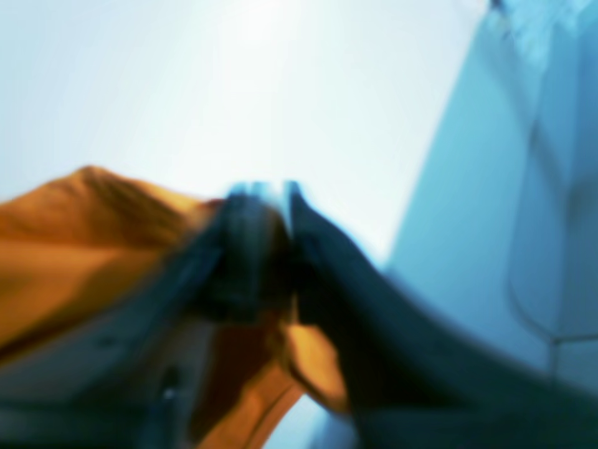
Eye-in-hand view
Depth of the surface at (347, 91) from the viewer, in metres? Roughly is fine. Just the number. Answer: 0.32
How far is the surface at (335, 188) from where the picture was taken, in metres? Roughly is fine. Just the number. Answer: 0.28
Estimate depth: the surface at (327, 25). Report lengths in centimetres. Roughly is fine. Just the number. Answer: 33
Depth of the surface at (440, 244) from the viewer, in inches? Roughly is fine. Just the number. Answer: 12
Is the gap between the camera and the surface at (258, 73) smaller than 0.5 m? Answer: yep
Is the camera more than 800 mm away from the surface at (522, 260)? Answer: nope
